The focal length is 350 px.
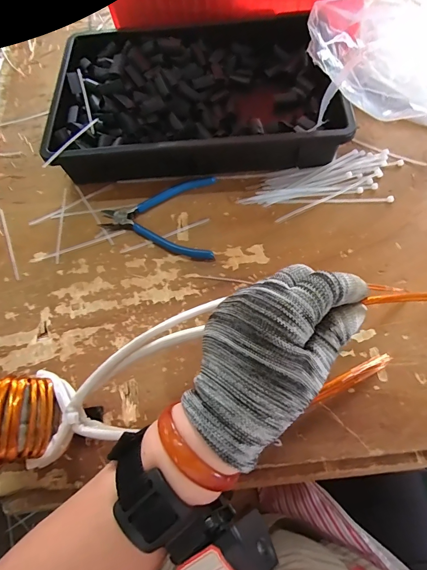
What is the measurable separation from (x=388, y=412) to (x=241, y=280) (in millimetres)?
192

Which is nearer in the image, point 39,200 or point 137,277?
point 137,277

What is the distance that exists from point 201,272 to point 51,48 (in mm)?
519

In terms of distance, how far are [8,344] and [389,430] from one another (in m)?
0.394

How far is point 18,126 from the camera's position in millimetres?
524

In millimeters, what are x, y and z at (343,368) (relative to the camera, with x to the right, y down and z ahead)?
(130, 83, 345)

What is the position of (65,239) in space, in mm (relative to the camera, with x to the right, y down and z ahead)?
(-184, -57, 431)

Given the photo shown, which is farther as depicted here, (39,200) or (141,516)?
(39,200)

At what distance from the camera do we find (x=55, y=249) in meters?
0.425

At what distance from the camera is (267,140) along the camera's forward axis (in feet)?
1.334

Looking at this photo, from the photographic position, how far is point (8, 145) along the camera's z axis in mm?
509

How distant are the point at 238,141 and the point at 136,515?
0.377 metres

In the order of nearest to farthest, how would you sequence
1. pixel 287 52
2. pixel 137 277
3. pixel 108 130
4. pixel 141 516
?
pixel 141 516
pixel 137 277
pixel 108 130
pixel 287 52

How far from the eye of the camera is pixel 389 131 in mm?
457

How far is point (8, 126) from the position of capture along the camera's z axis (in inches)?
20.71

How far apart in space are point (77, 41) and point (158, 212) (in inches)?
11.75

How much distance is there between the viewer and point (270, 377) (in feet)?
0.608

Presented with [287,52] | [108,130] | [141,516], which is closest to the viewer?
[141,516]

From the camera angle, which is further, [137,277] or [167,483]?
[137,277]

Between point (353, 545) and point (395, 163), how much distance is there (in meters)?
0.448

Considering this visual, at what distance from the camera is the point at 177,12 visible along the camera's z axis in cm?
52.9

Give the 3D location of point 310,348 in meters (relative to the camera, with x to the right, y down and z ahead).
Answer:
(0.058, 0.038, 0.205)

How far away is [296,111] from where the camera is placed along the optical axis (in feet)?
1.543
